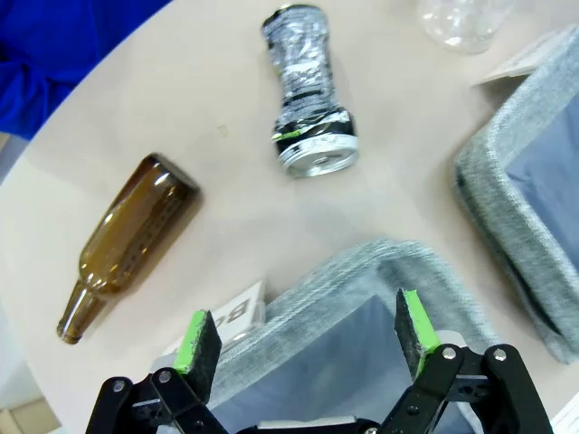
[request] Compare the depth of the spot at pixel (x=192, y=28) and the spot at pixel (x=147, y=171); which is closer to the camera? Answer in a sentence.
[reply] It looks like the spot at pixel (x=147, y=171) is nearer.
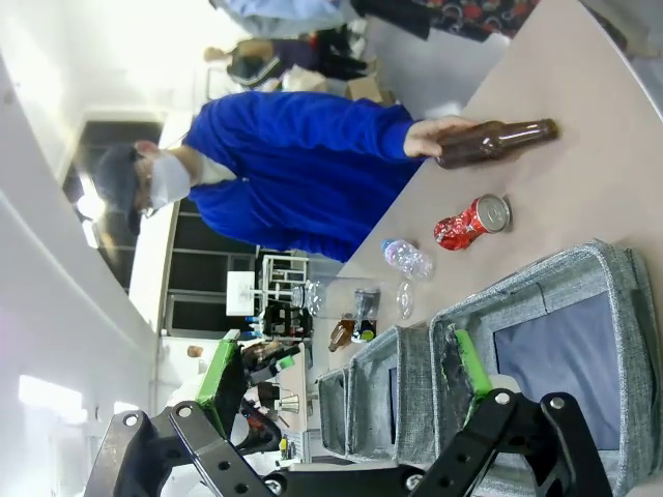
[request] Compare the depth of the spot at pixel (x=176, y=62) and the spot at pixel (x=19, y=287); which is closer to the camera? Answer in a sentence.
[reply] It looks like the spot at pixel (x=19, y=287) is nearer.
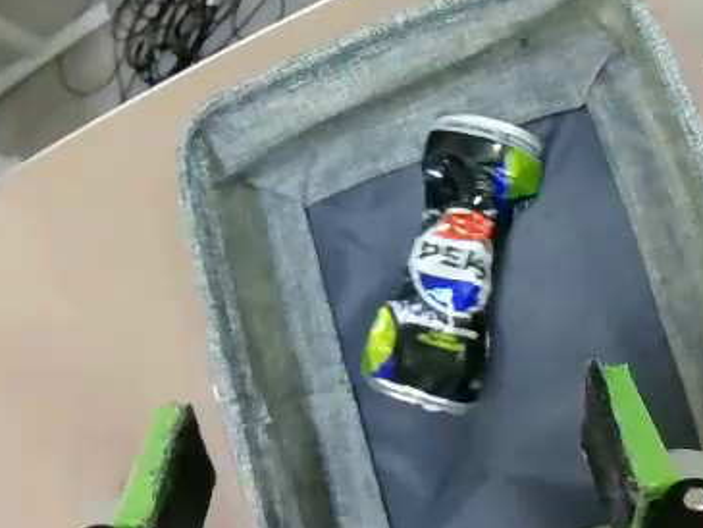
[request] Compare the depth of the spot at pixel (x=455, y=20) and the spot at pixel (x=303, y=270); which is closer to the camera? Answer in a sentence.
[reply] It looks like the spot at pixel (x=455, y=20) is nearer.
